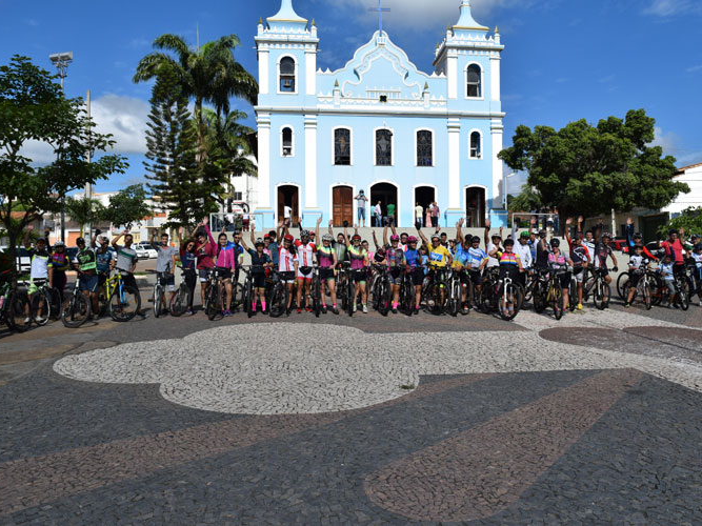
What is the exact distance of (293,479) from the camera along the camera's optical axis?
3.67 m

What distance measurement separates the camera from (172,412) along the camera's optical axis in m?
5.16

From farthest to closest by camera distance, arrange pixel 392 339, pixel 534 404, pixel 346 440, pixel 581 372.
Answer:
pixel 392 339
pixel 581 372
pixel 534 404
pixel 346 440

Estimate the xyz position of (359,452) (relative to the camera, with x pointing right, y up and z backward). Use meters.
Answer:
(0.06, -1.43, -4.12)

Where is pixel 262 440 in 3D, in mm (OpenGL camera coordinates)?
(-712, -1430, -4421)

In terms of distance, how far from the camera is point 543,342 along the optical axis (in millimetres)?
8499

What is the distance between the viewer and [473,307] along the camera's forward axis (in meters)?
12.9

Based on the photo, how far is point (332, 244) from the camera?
12326mm

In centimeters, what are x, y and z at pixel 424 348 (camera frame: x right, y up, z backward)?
(109, -126, -801)

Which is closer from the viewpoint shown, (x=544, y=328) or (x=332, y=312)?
(x=544, y=328)

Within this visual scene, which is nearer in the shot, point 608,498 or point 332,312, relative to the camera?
point 608,498

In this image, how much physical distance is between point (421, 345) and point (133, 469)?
5094mm

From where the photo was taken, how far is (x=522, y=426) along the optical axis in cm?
461

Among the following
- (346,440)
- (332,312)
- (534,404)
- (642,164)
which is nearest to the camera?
(346,440)

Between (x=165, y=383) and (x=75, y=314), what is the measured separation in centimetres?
563

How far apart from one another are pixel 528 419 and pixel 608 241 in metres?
9.21

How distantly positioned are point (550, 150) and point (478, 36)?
8.52 m

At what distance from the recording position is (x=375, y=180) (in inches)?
1249

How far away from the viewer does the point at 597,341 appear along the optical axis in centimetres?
851

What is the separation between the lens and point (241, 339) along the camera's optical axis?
353 inches

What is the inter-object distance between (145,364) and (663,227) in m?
24.1

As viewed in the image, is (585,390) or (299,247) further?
(299,247)

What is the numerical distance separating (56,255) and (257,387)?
25.4ft
